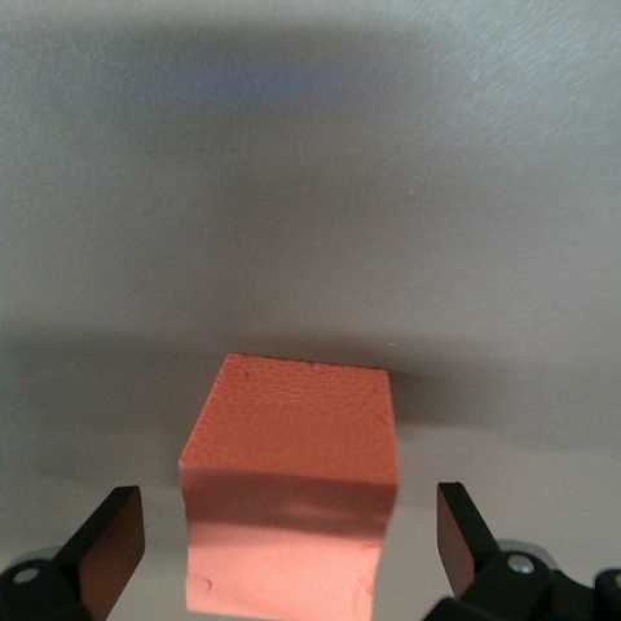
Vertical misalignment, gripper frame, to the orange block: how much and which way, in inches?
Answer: 0.8 up
